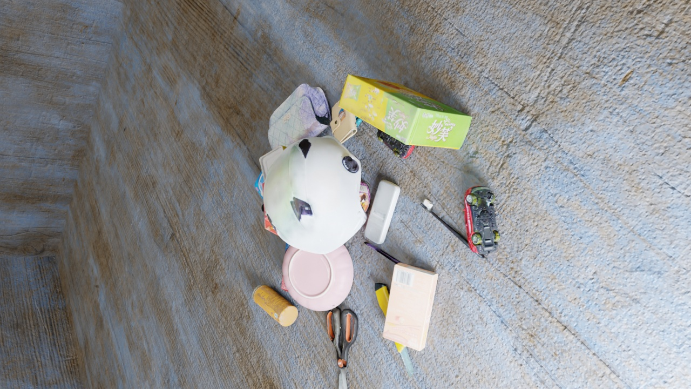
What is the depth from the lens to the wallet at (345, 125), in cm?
116.9
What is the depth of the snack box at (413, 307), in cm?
98.6
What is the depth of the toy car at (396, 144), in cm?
105.0
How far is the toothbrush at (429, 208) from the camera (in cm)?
94.2
